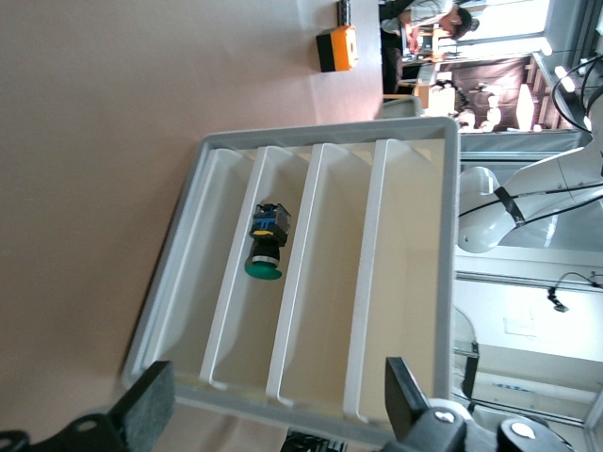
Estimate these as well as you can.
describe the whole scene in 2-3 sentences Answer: A light tray with four long compartments sits on a brown table, and a green-capped button component lies in one of them while the others are empty. Dark gripper parts show at the bottom edge, and an orange and black object sits on the table beyond the tray. In the background there's a white robot arm with black cables, plus a person, and the view is turned sideways.
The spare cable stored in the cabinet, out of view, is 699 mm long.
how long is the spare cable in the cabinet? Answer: 699 mm
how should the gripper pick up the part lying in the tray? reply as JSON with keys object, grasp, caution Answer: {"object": "green-capped push button", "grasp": "come in from above and close the fingers on opposite sides of the dark body", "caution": "keep clear of the compartment dividers and don't squeeze hard on the green cap"}
Checking: how far is the point at (x=283, y=321) from my camera right now? Answer: 0.317 m.
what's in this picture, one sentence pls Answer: A wrist-camera view of a divided tray on a brown table, with a green-capped push button lying in one of its compartments and a robot workspace in the background.
